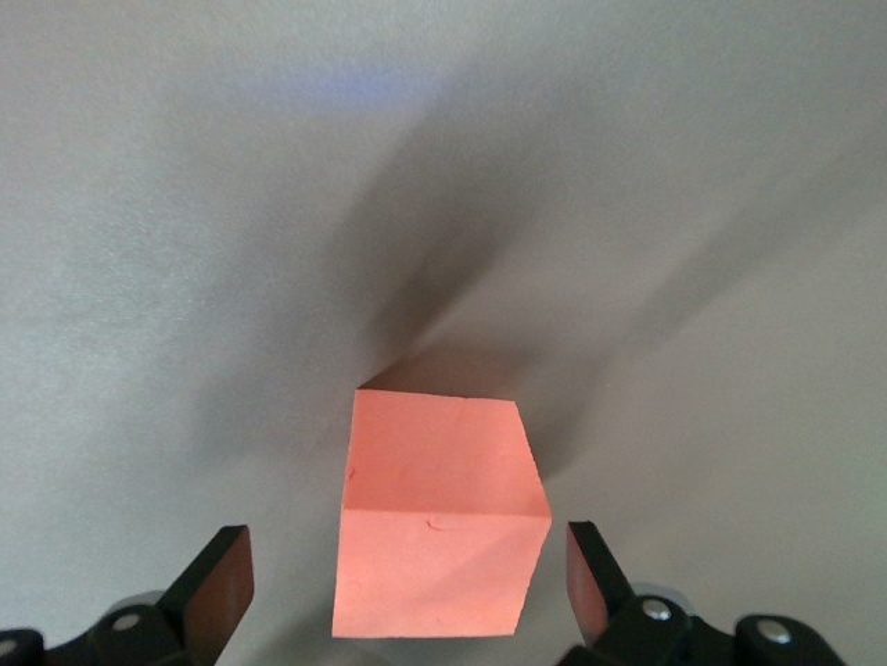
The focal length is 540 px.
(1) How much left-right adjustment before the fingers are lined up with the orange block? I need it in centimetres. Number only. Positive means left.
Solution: -1.0
